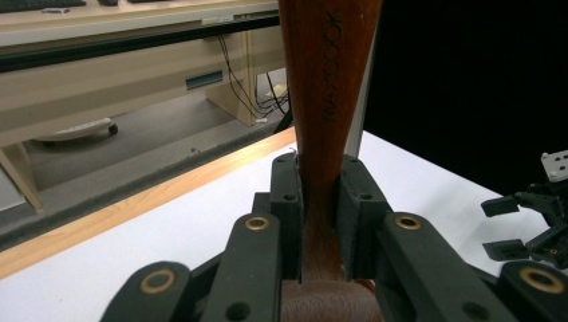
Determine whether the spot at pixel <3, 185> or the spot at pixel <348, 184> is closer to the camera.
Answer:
The spot at pixel <348, 184>.
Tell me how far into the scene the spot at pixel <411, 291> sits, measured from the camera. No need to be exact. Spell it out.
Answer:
Six centimetres.
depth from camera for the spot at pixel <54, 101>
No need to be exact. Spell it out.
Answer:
One hundred fifteen centimetres.
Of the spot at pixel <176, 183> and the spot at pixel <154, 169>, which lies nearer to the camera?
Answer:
The spot at pixel <176, 183>.
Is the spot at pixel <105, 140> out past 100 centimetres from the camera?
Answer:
Yes.
